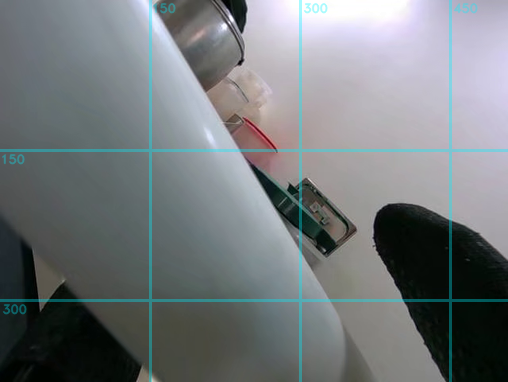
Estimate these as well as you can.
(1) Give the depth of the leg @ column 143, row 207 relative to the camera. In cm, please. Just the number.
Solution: 6.3
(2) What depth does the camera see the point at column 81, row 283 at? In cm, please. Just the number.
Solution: 6.4
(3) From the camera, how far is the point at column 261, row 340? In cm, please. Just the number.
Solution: 6.7
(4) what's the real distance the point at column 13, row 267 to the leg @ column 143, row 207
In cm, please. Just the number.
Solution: 39.7
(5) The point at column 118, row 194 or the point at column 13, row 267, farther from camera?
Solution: point at column 13, row 267
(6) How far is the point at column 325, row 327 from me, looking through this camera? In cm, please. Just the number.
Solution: 7.4
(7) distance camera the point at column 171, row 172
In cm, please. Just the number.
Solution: 6.4
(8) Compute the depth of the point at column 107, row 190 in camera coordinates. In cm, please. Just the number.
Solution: 6.0
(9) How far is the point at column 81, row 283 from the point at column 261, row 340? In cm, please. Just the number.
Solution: 3.8
